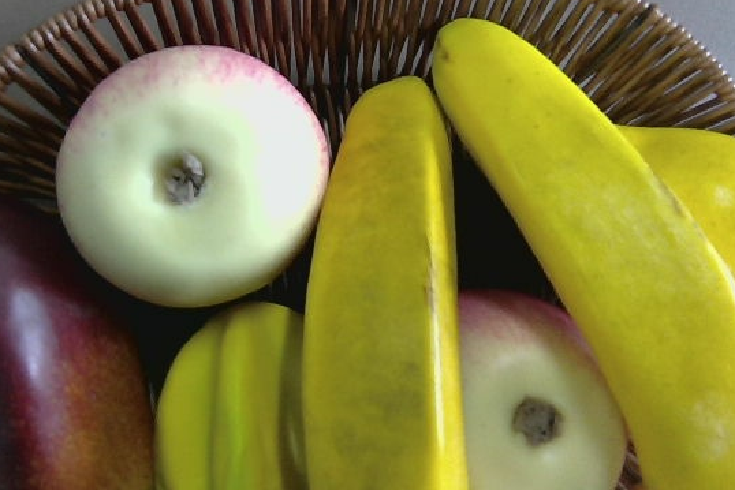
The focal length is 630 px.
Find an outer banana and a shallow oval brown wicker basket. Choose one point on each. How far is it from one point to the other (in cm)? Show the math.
Outer banana: at (649, 291), depth ≈ 15.7 cm
Shallow oval brown wicker basket: at (343, 27), depth ≈ 21.6 cm
Difference across the image ≈ 11.0 cm
Depth difference = 21.6 - 15.7 = 5.9 cm
Straight-line distance = √(difference across the image² + depth difference²) = √(11.0² + 5.9²) = 12.5 cm
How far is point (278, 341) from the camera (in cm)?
17.5
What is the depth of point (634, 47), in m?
0.223
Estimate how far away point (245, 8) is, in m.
0.206
